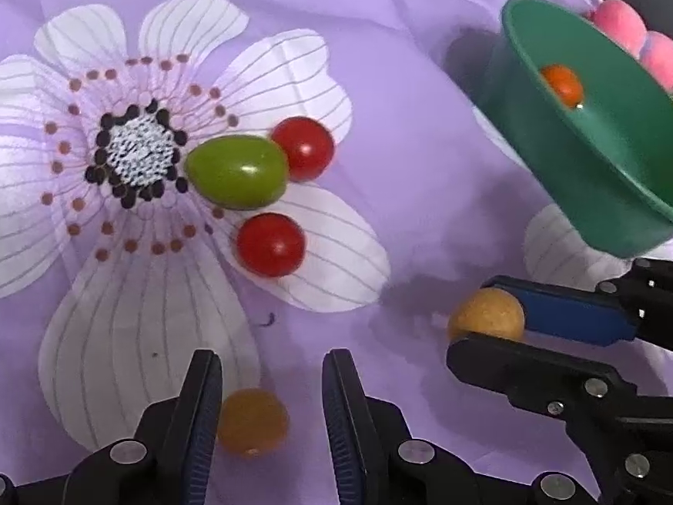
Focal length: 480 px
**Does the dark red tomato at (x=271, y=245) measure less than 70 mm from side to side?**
Yes

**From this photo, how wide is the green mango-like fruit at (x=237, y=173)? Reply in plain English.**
It's about 46 mm across.

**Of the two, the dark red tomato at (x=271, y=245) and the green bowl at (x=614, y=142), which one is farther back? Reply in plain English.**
The green bowl is the more distant one.

